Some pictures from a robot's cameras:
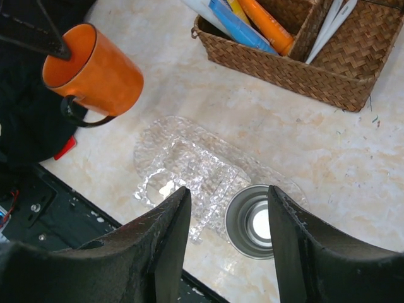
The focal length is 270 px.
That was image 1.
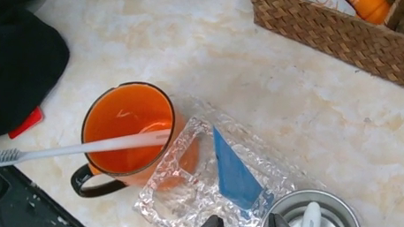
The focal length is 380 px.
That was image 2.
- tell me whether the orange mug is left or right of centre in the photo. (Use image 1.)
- Left
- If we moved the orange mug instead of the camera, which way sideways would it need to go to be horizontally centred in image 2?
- Right
